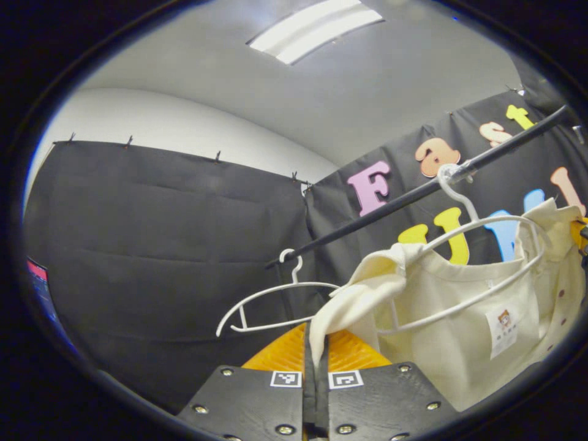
Q: Estimate how far from the lens the black rail at (x=411, y=193) is.
a) 47.5 cm b) 17.2 cm c) 33.8 cm d) 24.1 cm
A: d)
Q: Compared to the spot at pixel (x=453, y=253), how much farther from the lens is the spot at pixel (x=280, y=157)?
a) 451.3 cm b) 97.5 cm c) 162.5 cm d) 270.8 cm
A: c)
Q: farther from camera: the spot at pixel (x=332, y=192) than the spot at pixel (x=460, y=191)?
a) No b) Yes
A: b)
Q: what is distance between the black rail at (x=411, y=193) and the spot at pixel (x=241, y=214)
a) 46.5 cm b) 32.9 cm c) 93.0 cm d) 65.8 cm
A: c)
Q: Which is the far one, the spot at pixel (x=173, y=177) or the spot at pixel (x=375, y=92)?
a) the spot at pixel (x=173, y=177) b) the spot at pixel (x=375, y=92)
A: b)
Q: From the camera, how far is the spot at pixel (x=241, y=214)?
a) 105.0 cm b) 214.4 cm
A: a)
